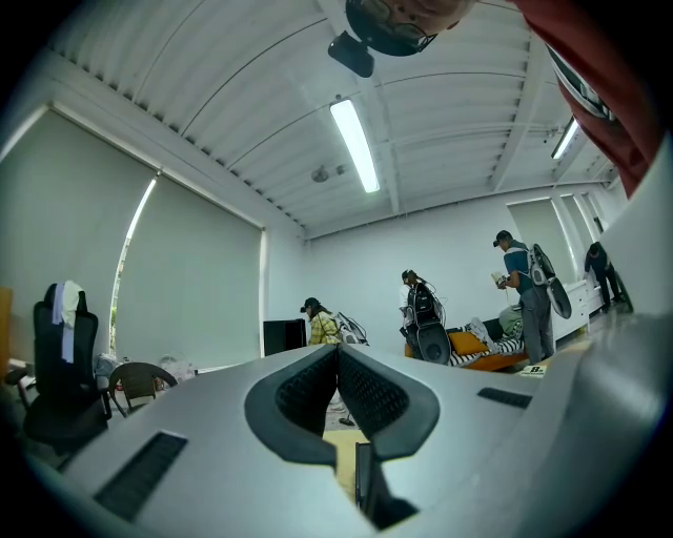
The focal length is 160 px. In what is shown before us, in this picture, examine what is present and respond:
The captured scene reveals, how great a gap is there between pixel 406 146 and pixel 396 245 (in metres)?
1.62

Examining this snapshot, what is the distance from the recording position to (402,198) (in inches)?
107.14

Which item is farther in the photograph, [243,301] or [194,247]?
[243,301]

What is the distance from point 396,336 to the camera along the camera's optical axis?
7.951 feet

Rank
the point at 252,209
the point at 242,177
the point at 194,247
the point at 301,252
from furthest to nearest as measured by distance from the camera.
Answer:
1. the point at 301,252
2. the point at 252,209
3. the point at 242,177
4. the point at 194,247

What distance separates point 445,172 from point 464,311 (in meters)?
2.29

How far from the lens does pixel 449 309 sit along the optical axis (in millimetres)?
2177

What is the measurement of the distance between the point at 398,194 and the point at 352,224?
1028mm

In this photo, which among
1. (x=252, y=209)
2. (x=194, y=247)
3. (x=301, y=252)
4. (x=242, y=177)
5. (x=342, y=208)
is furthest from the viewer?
(x=301, y=252)

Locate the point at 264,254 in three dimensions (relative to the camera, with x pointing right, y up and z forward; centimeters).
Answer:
(-122.4, 20.6, 256.4)

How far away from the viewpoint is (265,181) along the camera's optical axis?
2124mm

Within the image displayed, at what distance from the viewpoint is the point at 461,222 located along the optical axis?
92.66 inches

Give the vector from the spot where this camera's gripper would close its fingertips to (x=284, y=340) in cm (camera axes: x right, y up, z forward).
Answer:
(-67.0, -89.4, 175.4)

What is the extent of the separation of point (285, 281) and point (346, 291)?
116.6 cm

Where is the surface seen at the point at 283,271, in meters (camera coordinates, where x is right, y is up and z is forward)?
(-0.990, -0.090, 2.880)

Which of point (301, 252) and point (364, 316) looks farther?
point (301, 252)

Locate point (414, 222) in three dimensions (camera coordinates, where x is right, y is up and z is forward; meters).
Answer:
(1.458, 0.832, 2.724)

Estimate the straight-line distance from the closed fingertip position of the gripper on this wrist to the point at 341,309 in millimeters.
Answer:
2925

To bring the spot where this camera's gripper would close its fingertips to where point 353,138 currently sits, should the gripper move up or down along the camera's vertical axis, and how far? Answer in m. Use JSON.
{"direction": "up", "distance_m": 1.466}

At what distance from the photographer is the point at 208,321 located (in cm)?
155.7

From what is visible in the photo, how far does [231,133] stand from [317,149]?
3.521 ft

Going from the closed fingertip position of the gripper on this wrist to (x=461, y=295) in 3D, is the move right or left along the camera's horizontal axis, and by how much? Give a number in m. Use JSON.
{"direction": "right", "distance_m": 1.986}

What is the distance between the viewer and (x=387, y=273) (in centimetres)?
274.3

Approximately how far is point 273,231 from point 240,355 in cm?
209.4

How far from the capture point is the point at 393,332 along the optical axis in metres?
2.46

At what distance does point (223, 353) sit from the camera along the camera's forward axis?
63.57 inches
